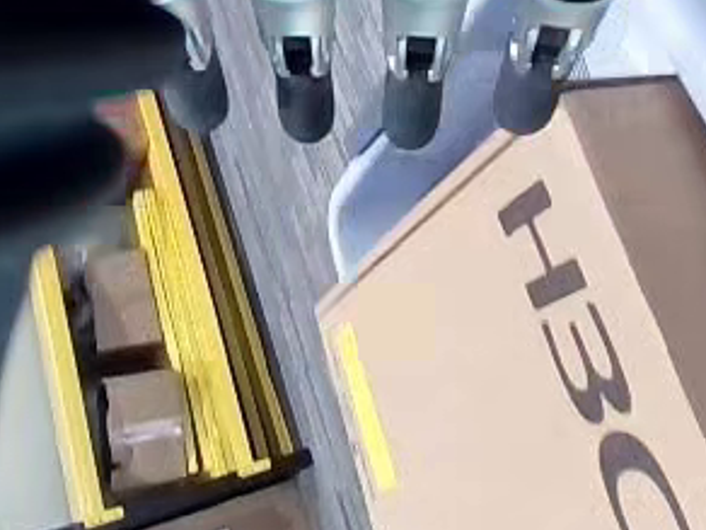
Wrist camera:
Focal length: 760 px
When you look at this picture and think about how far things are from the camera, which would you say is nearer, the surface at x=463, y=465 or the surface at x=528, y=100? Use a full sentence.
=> Of the surface at x=463, y=465 and the surface at x=528, y=100, the camera is closer to the surface at x=528, y=100.
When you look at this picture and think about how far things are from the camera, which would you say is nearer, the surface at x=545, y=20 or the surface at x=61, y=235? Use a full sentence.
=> Of the surface at x=545, y=20 and the surface at x=61, y=235, the camera is closer to the surface at x=61, y=235.
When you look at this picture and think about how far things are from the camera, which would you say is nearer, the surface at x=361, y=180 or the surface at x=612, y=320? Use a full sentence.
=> Of the surface at x=361, y=180 and the surface at x=612, y=320, the camera is closer to the surface at x=612, y=320.
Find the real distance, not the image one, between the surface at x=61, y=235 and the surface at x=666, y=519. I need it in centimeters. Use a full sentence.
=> As the crow flies, the surface at x=61, y=235 to the surface at x=666, y=519 is 27.2 cm.
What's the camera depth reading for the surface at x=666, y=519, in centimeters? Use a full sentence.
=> The surface at x=666, y=519 has a depth from the camera of 30.0 cm.
